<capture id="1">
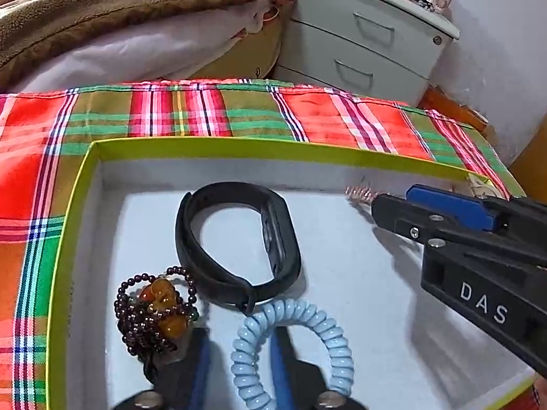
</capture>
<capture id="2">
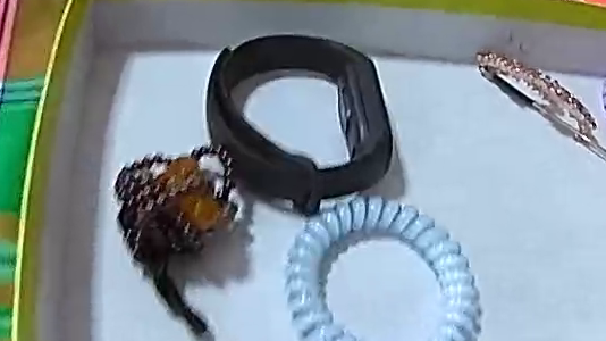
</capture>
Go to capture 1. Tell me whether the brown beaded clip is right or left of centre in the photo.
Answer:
left
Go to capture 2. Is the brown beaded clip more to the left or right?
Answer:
right
